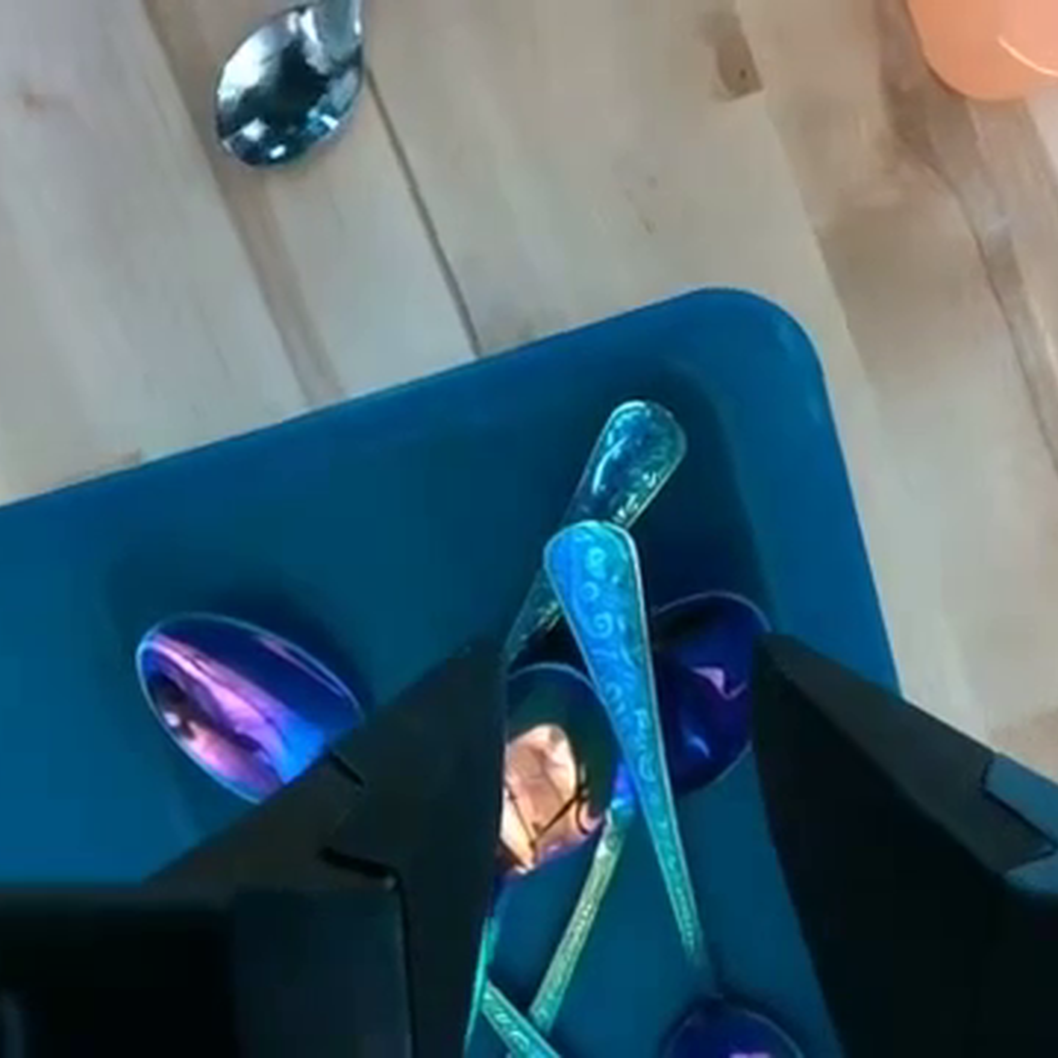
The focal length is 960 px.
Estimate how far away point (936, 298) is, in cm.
23.4
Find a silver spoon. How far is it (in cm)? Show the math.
Position in the image: (292, 69)
Endpoints: (218, 83), (360, 83)
Apparent size = 360 - 218 = 142 px
Real size ≈ 3.4 cm
Distance = focal length · real size / apparent size = 960 · 3.4 / 142 = 23.0 cm
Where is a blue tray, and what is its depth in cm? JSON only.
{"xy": [351, 527], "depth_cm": 24.2}
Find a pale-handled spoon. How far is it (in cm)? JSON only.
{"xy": [595, 571], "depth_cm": 21.3}
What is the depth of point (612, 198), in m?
0.232
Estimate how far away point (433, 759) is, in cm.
7.4
